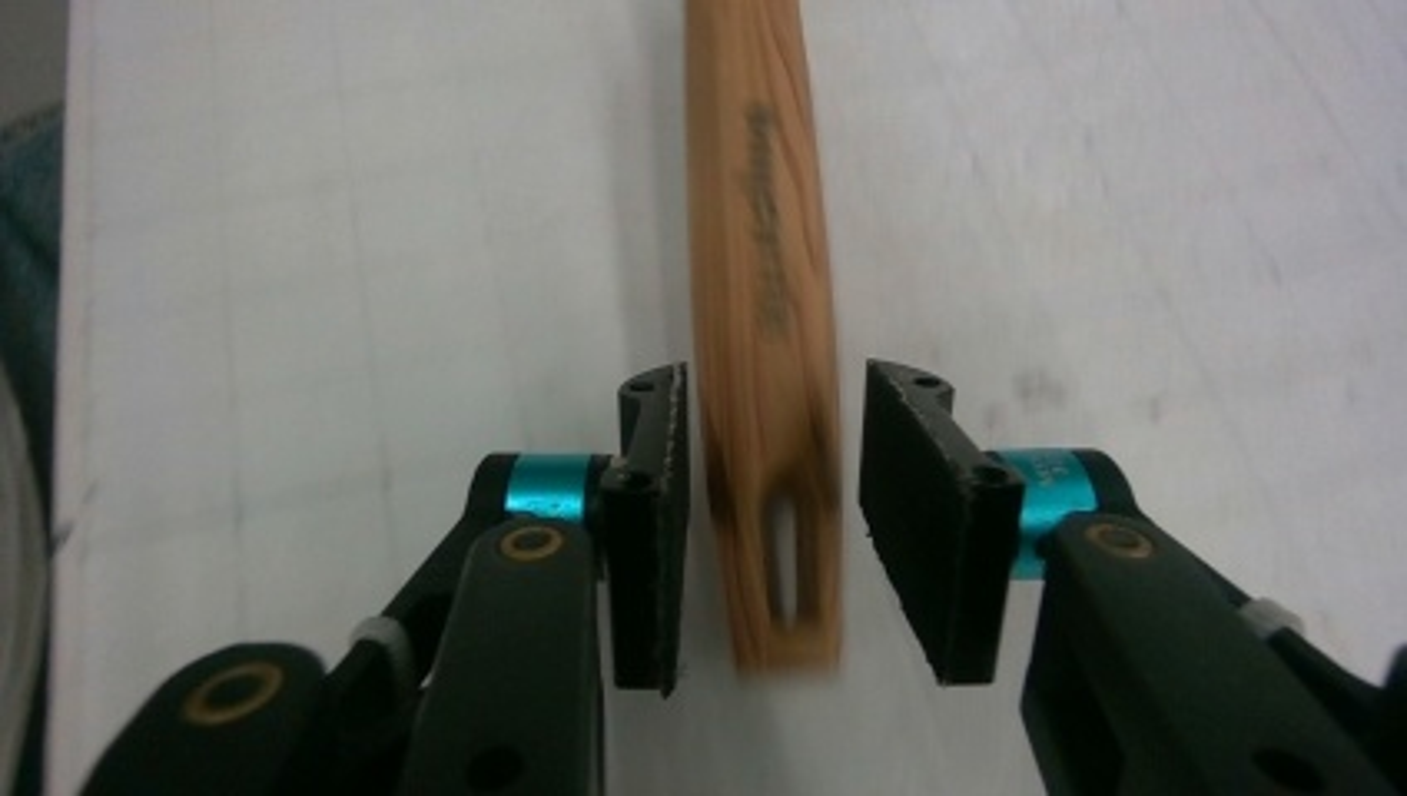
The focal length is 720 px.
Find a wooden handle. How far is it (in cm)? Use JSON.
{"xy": [764, 326], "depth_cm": 9.2}
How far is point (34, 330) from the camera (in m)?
0.12
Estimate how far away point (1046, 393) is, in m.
0.13
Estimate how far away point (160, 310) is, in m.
0.13
